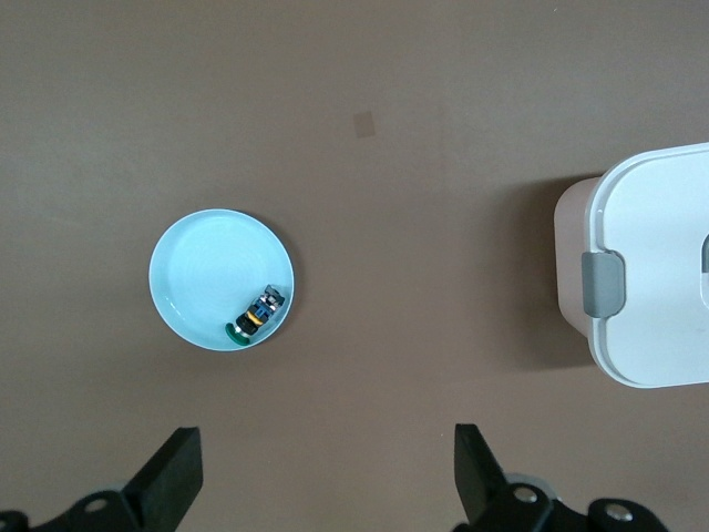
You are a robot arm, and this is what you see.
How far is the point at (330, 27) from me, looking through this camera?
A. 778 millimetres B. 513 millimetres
B.
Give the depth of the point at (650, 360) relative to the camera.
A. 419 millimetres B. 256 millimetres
A.
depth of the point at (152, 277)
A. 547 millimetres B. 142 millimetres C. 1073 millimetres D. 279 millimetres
A.
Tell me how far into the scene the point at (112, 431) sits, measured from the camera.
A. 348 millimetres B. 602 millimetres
B.
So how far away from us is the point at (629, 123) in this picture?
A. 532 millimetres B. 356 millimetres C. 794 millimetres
A.
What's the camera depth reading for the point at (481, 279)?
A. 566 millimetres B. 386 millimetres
A.
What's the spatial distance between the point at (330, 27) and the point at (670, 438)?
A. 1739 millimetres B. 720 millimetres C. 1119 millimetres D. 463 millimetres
B.
